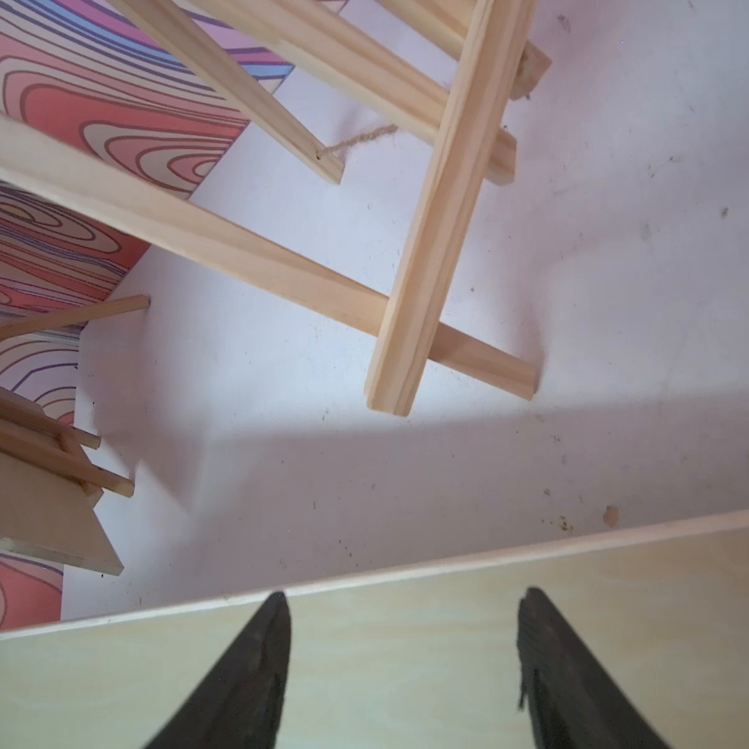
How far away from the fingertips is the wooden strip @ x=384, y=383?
Around 7.2 cm, I'd say.
